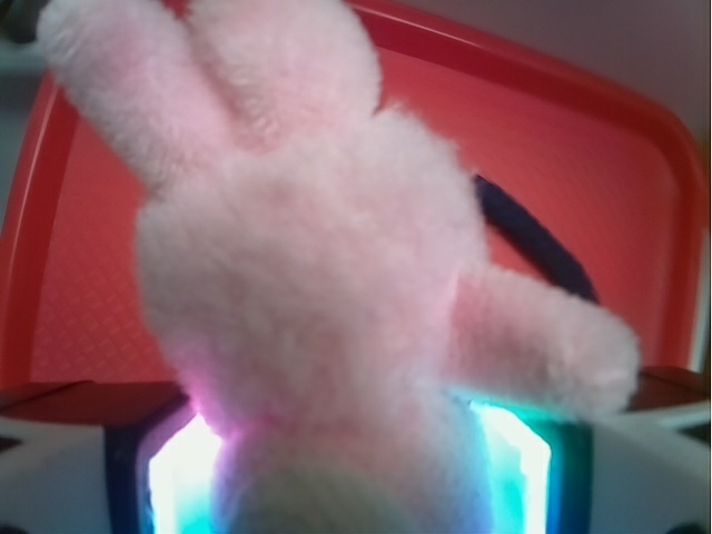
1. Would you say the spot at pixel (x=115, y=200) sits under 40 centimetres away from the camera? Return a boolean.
True
